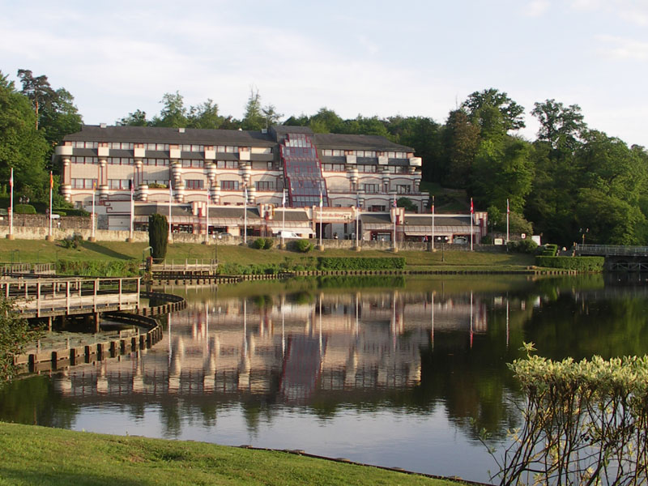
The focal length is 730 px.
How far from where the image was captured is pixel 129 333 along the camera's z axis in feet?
133

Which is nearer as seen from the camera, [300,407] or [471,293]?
[300,407]

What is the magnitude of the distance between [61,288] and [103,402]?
2675 centimetres

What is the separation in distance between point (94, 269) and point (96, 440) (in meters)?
55.6

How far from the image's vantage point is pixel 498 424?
2361 centimetres

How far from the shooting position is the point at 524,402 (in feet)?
88.4

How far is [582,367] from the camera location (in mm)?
13617

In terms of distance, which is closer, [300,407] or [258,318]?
[300,407]

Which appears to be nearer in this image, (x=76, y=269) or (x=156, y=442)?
(x=156, y=442)

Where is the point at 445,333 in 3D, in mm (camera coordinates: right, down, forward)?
(7307, 5413, 44031)

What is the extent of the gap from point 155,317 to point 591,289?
48.2m

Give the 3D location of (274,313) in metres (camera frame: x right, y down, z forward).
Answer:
(-3.48, 4.98, 52.19)

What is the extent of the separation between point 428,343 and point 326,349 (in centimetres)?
607

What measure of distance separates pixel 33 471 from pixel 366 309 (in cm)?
4313

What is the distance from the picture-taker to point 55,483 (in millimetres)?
13273

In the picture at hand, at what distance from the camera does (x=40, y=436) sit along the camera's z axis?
17453mm

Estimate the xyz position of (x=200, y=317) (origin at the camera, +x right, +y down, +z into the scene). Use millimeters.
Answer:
(-8292, 4975, 49312)

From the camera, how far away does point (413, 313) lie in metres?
53.2

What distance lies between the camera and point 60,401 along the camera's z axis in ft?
82.9

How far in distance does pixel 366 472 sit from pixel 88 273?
187 feet

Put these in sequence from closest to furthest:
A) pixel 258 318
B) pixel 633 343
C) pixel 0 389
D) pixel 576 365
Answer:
pixel 576 365, pixel 0 389, pixel 633 343, pixel 258 318

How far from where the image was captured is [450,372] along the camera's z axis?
32.1 metres

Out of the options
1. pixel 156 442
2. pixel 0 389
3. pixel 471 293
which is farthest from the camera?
pixel 471 293
